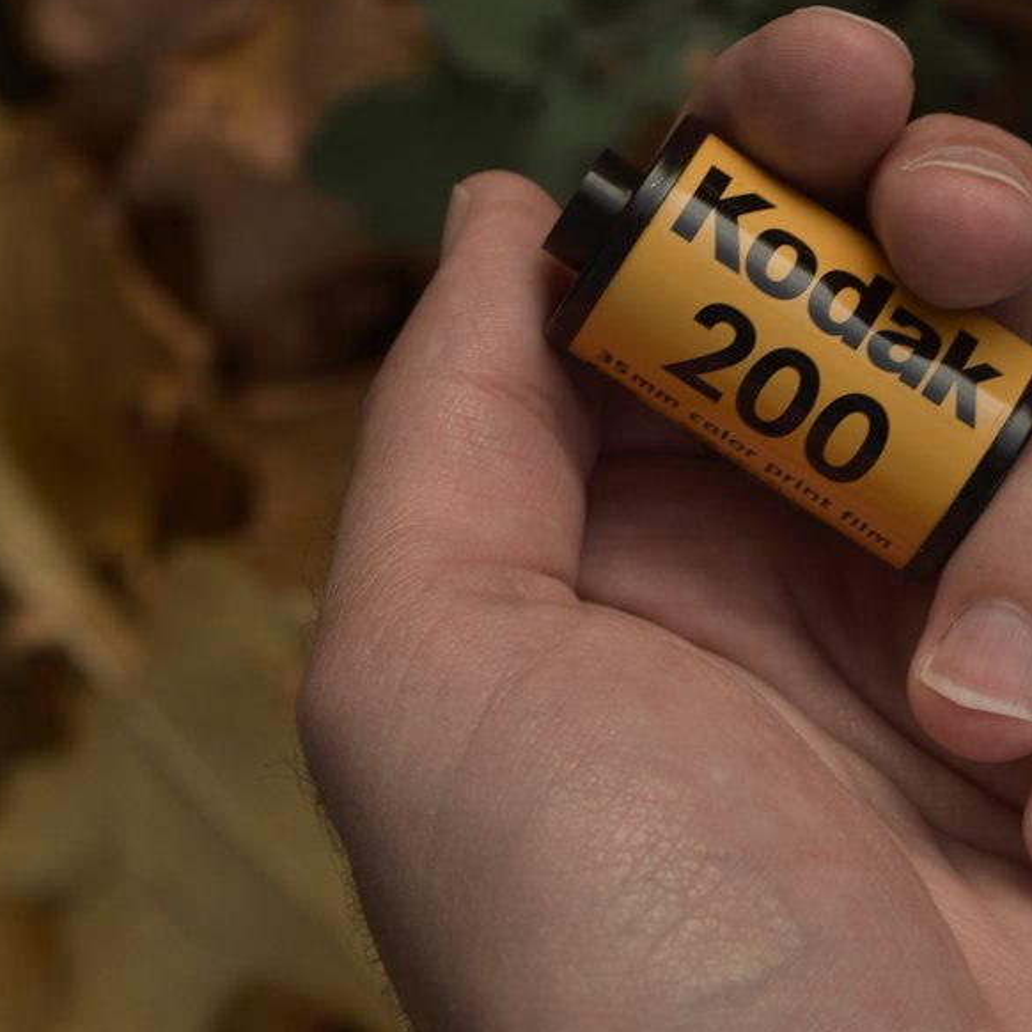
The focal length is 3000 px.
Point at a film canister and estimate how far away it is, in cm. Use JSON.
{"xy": [795, 344], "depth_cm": 27.9}
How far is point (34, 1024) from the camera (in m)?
0.38
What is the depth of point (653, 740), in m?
0.28
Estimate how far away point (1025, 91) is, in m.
0.40
